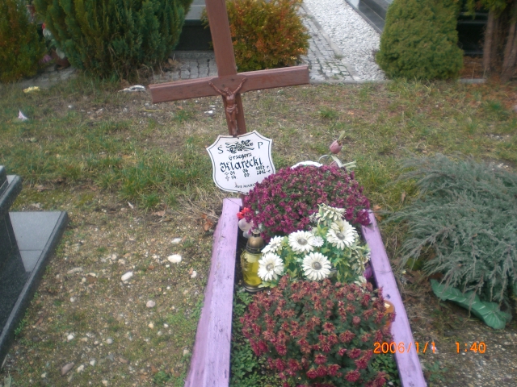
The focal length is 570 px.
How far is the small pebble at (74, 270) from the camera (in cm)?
250.5
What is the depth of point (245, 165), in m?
2.73
